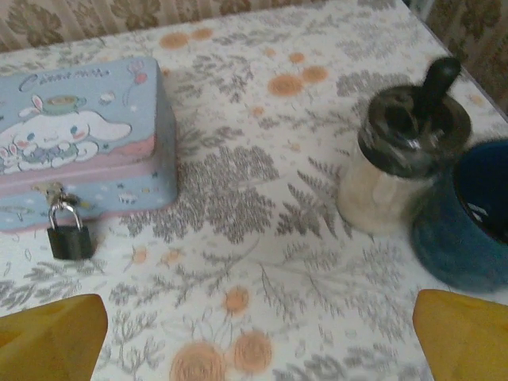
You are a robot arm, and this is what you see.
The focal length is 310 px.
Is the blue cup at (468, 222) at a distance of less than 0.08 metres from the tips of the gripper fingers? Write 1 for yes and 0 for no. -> 0
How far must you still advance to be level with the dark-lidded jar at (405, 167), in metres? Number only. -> 0.104
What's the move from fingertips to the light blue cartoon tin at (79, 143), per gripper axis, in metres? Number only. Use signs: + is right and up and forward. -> (-0.138, 0.003, 0.165)
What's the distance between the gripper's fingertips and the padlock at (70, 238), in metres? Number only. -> 0.223
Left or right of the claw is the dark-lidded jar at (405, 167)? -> right
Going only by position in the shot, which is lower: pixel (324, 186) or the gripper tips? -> the gripper tips
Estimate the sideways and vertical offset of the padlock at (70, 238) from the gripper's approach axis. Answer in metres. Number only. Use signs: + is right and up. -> (-0.154, -0.072)
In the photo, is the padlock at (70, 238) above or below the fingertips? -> above
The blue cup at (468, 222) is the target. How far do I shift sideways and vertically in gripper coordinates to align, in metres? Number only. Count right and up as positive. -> (0.124, -0.022)
